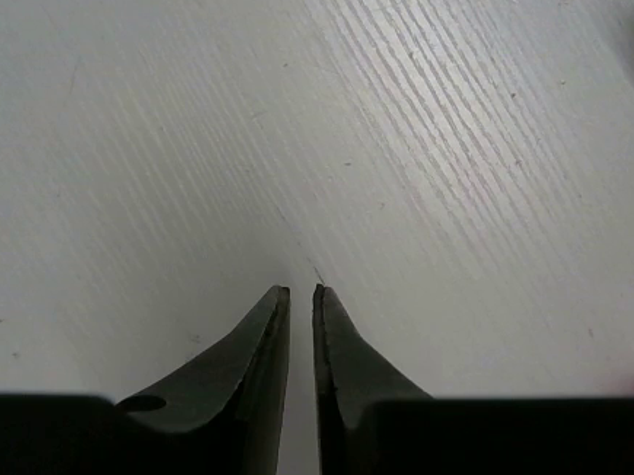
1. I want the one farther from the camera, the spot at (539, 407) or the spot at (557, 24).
the spot at (557, 24)
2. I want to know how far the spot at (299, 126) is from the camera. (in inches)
8.0 inches
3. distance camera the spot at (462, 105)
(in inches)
7.8 inches
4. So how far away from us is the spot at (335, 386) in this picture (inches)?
3.3 inches
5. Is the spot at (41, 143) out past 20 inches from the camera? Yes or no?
no
